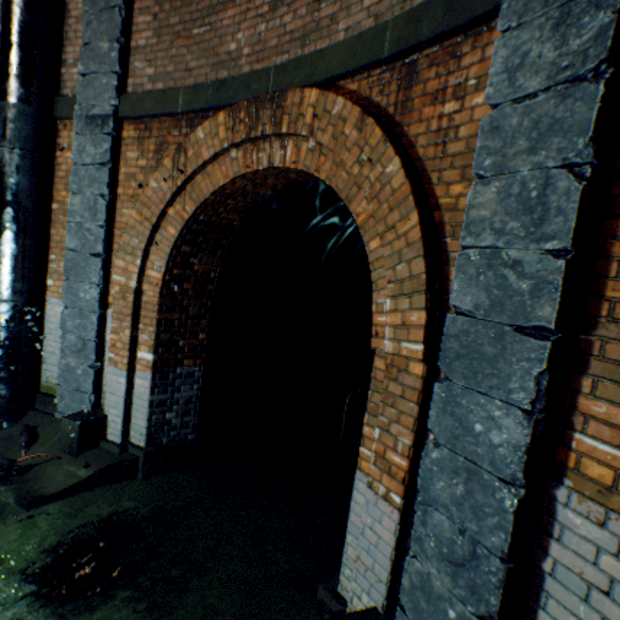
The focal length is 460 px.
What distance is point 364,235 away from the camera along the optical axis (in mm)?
3887

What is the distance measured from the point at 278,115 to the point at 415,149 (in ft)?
5.29

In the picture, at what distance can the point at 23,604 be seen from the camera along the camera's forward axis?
374 cm

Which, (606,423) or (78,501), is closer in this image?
(606,423)

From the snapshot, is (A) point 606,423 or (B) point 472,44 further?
(B) point 472,44

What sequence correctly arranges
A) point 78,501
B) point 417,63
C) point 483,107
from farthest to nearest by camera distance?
point 78,501 → point 417,63 → point 483,107

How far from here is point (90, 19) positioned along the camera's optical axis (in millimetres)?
5746

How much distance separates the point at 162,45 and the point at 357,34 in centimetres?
288

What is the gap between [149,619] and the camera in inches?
154

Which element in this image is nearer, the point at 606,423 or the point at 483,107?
the point at 606,423

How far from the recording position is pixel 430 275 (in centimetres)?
316

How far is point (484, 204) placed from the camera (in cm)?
274

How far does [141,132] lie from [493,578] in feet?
19.2

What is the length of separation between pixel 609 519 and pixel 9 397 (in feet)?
22.0

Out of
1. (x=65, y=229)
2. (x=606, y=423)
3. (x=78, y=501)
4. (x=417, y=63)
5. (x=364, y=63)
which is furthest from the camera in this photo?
(x=65, y=229)

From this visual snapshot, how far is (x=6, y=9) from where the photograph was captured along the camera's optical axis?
551 cm

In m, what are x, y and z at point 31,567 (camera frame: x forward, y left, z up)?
(4.19, 2.75, -2.53)

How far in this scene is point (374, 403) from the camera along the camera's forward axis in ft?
12.2

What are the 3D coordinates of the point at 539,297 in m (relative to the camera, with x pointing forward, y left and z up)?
(2.40, -1.08, 0.06)

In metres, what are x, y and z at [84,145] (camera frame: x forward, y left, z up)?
(5.87, 3.01, 2.19)

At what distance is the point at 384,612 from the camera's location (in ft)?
10.8

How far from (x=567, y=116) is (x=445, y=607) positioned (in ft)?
8.71

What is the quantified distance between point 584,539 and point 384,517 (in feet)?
4.40
